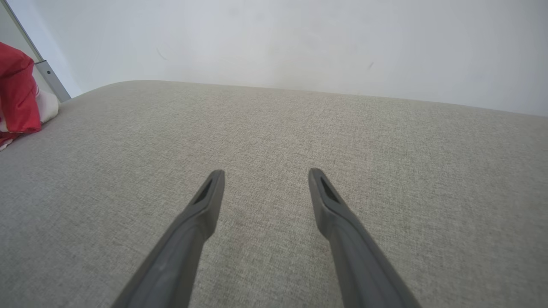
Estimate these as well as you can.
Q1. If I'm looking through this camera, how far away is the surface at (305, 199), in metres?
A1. 0.137 m

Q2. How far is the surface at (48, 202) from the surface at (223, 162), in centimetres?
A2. 14.7 cm

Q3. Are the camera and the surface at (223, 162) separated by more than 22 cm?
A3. no

